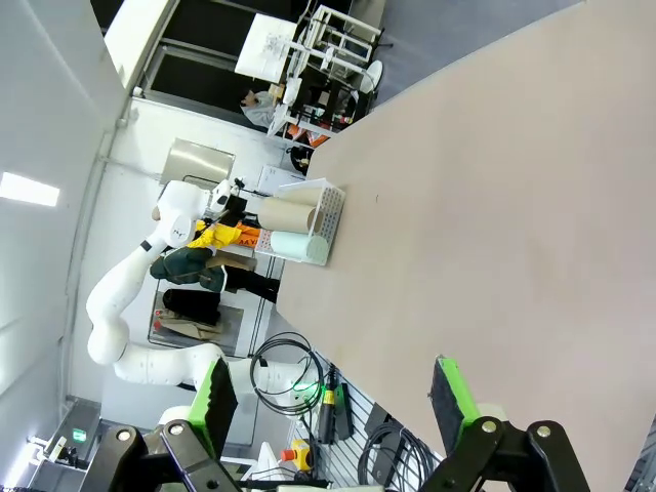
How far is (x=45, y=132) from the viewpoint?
208.6cm

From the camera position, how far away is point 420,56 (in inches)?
96.40

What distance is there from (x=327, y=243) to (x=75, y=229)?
3793 millimetres

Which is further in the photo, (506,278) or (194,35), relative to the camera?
(194,35)

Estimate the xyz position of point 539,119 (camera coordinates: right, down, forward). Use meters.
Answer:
(0.256, -0.169, 0.380)

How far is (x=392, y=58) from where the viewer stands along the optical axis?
9.534 ft

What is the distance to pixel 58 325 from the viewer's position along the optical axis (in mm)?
3405

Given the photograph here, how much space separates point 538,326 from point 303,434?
0.96 meters

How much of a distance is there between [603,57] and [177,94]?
4.65 meters

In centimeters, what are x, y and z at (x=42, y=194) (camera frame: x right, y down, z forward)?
(-236.3, -52.5, 237.6)

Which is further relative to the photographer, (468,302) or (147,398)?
(147,398)

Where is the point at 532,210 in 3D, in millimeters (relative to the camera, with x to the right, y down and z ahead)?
(231, -54, 377)

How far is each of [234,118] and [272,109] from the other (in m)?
1.15

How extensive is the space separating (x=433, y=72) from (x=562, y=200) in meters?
2.31

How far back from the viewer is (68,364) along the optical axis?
3.83 m

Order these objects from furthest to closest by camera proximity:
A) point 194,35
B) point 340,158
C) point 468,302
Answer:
point 194,35, point 340,158, point 468,302

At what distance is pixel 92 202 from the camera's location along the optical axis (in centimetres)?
367.3

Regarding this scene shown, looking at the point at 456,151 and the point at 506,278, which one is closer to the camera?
the point at 506,278

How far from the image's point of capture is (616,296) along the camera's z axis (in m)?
0.26

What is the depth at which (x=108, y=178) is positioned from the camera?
3818 mm

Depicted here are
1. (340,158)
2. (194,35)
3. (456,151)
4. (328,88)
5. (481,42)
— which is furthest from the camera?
(194,35)

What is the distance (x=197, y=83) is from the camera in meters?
4.06

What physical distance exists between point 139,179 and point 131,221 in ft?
1.68
